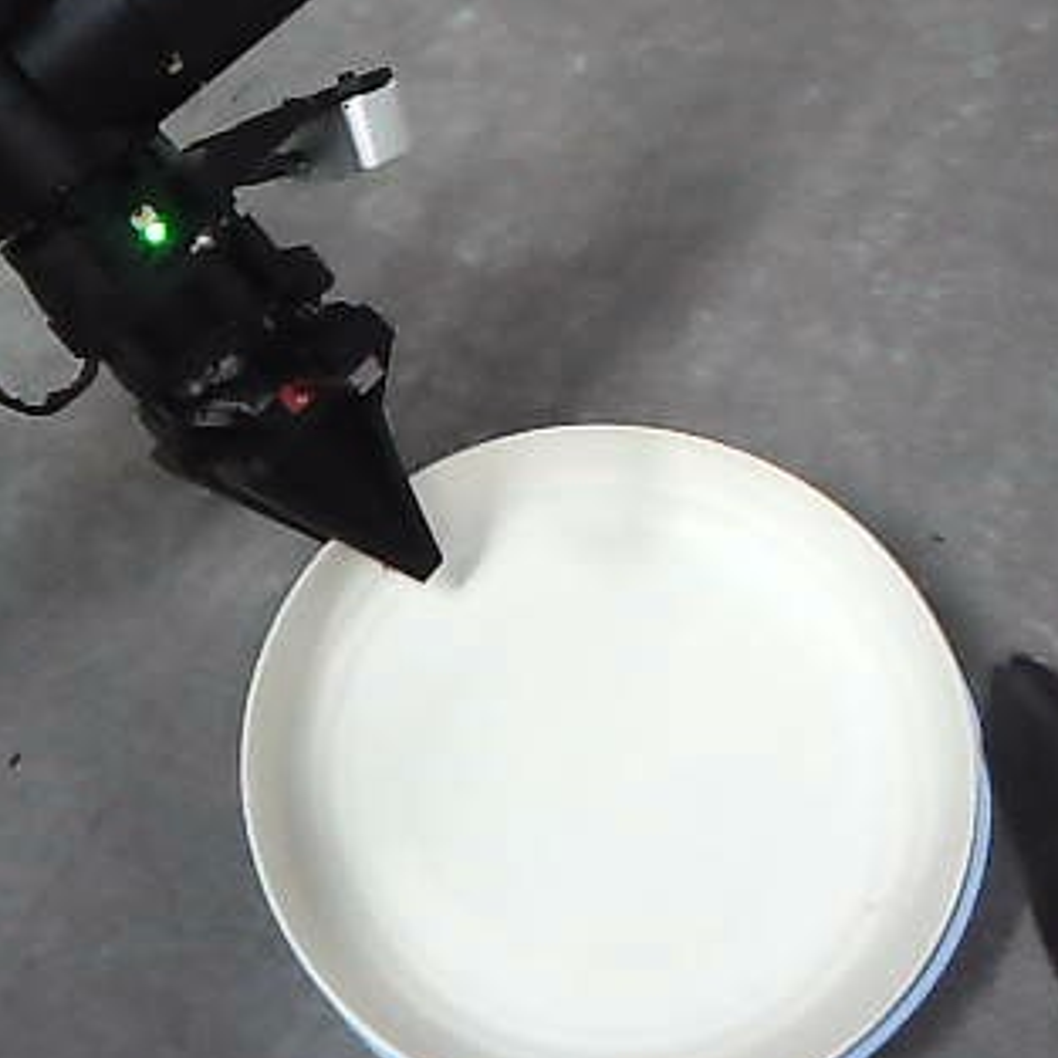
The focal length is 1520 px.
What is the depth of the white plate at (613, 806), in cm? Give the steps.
True size: about 19.9 cm
Edges: (340, 1007), (894, 564)
Size in pixels = sqrt((894 - 340)^2 + (1007 - 564)^2) = 709 px
Distance from the camera = focal length * true size / size in pixels = 1520 * 19.9 / 709 = 42.7 cm
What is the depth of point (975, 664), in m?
0.454
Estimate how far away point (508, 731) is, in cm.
46.7
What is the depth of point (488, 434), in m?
0.565
